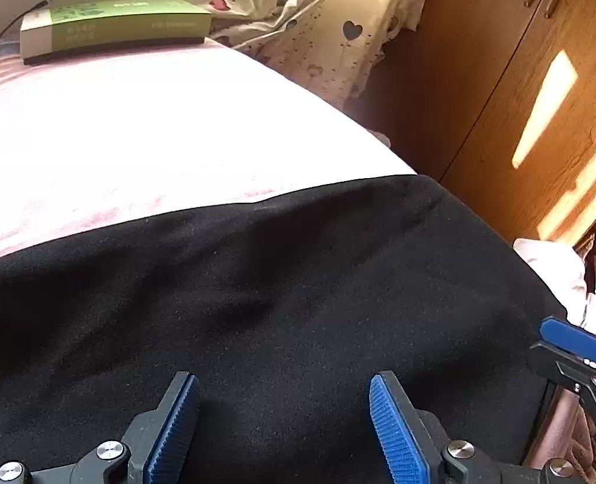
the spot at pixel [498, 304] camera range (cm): 19.7
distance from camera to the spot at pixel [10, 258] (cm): 11.2
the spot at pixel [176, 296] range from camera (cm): 13.8
